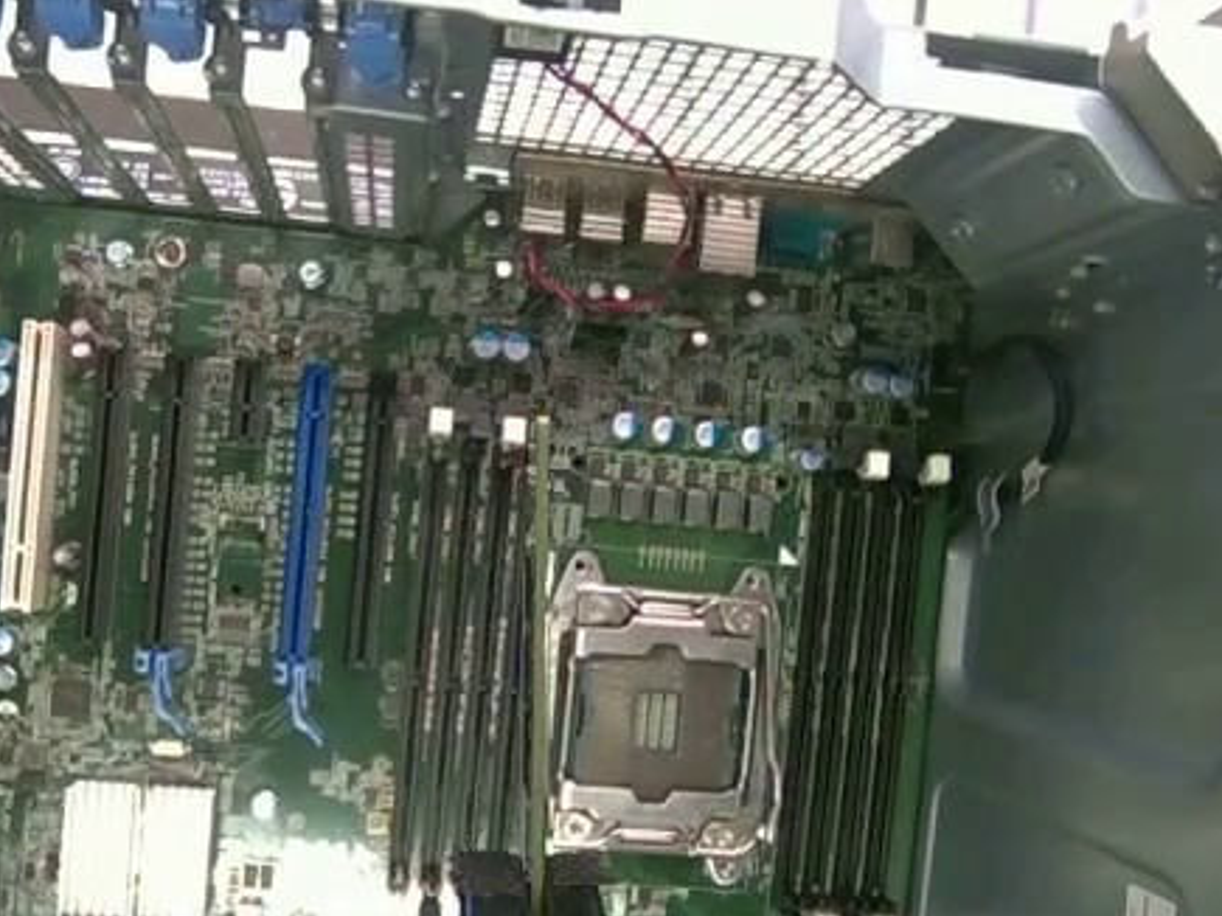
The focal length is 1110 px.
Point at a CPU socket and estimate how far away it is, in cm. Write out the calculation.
Pixel: (664, 675)
Edge pixels: (662, 591), (662, 852)
Span in the image = 852 - 591 = 261 px
Actual span ≈ 8.4 cm
Depth = focal length * actual span / span in the image = 1110 * 8.4 / 261 = 35.7 cm
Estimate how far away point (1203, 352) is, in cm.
24.6
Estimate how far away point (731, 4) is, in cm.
20.0
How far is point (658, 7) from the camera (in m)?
0.200
